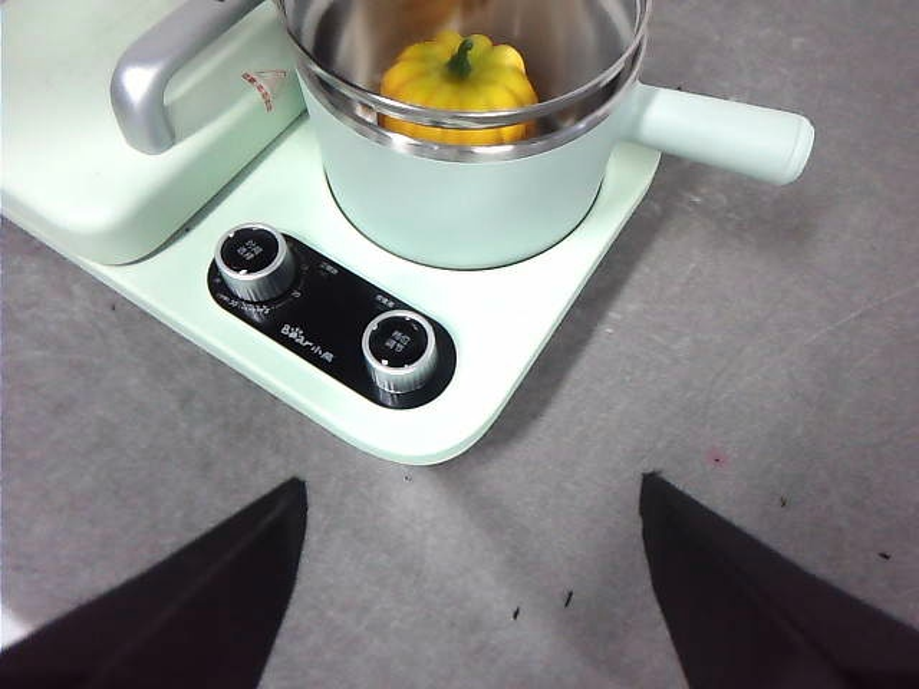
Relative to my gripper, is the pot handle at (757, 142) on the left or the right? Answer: From what I can see, right.
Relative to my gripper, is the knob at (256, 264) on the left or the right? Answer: From what I can see, left.
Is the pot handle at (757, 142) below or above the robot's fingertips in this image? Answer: The pot handle at (757, 142) appears above the robot's fingertips in the image.
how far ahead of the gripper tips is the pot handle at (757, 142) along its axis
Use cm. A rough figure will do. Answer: I'd say 20 centimetres.
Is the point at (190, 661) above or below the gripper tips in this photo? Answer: The point at (190, 661) appears below the gripper tips in the photo.
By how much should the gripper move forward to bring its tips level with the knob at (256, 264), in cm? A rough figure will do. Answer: The knob at (256, 264) is 19 centimetres ahead.
